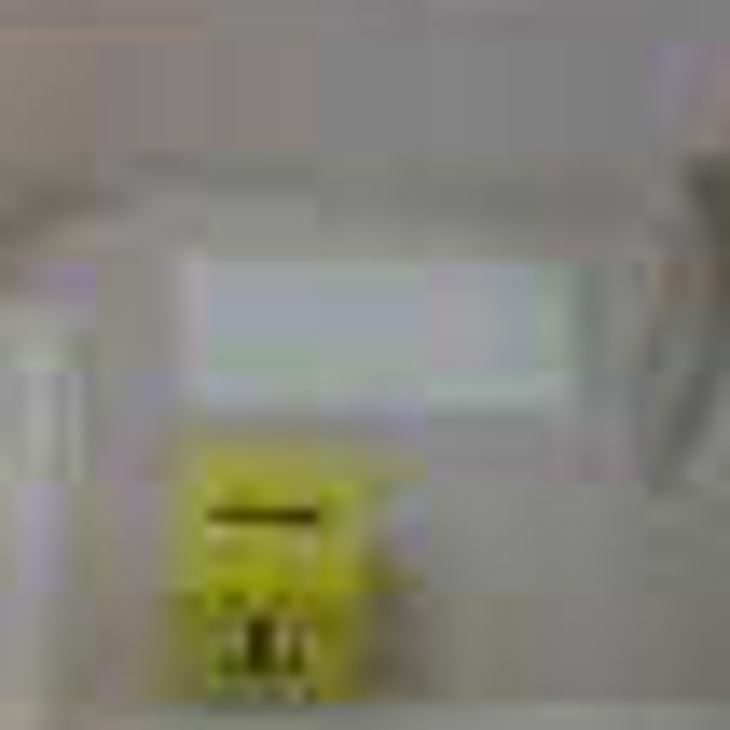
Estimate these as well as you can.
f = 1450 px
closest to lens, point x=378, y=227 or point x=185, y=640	point x=185, y=640
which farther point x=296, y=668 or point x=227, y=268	point x=227, y=268
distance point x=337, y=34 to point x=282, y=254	5.3cm
